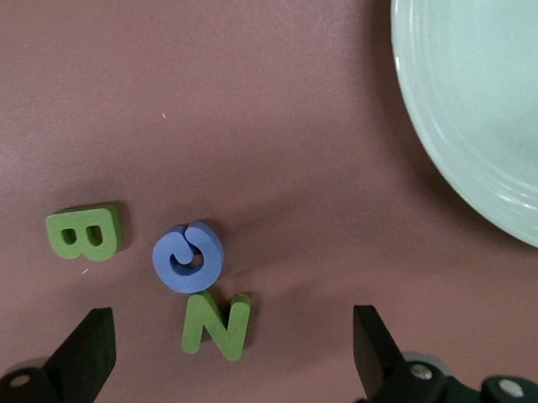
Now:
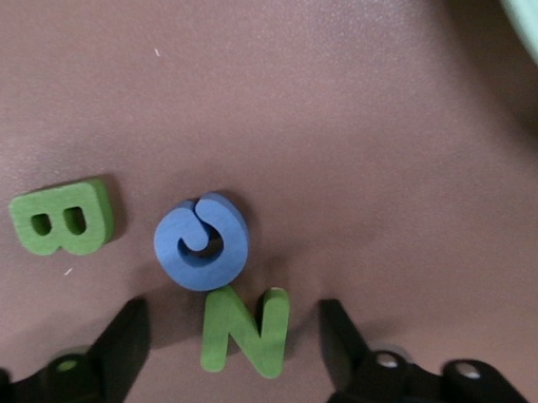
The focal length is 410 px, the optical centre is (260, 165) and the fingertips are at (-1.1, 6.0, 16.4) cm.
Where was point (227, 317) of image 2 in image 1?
[203, 314]
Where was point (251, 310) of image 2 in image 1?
[221, 309]
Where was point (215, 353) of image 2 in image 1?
[192, 340]
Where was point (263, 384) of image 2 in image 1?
[227, 364]
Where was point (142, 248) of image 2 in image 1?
[143, 257]
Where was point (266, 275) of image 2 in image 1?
[235, 284]
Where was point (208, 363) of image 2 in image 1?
[186, 346]
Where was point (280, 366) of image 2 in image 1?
[240, 352]
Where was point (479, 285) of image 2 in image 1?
[389, 301]
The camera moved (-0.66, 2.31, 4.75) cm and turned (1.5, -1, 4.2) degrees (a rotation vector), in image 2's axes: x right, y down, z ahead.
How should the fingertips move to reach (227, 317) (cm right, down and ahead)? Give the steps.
Match in image 1: (203, 314)
Lens distortion: small, but the parallax is too slight for a reliable depth
Depth by eye ≈ 14.1 cm
Right of the camera = (x - centre x) * depth / focal length = (227 - 260) * 14.1 / 410 = -1.1 cm
Down from the camera = (y - centre y) * depth / focal length = (317 - 165) * 14.1 / 410 = 5.2 cm
Offset = (right, down, depth) - fingertips = (-1.1, 5.2, 14.1) - (-1.1, 6.0, 16.4) = (0.0, -0.8, -2.3) cm
If I closed now, would that point be between the fingertips? yes
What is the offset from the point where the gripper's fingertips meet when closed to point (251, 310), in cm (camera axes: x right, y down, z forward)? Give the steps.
Match in image 1: (221, 309)
Lens distortion: small
Without the rotation = (221, 309) rotated by (-1.5, 1, -4.2) degrees = (239, 323)
Parallax in y = 323 - 310 = 13 px
Pixels from centre = 323 - 165 = 158 px
Depth = (focal length * move down - pixels from centre * move ahead) / parallax = (410 * 2.31 - 158 * 4.75) / 13 = (947.1 - 750.5) / 13 = 196.6 / 13 = 15.1 cm
Right of the camera = (x - centre x) * depth / focal length = (251 - 260) * 15.1 / 410 = -0.3 cm
Down from the camera = (y - centre y) * depth / focal length = (310 - 165) * 15.1 / 410 = 5.3 cm
Offset = (right, down, depth) - fingertips = (-0.3, 5.3, 15.1) - (-1.1, 6.0, 16.4) = (0.8, -0.7, -1.3) cm
If I closed now, would that point be between the fingertips? yes
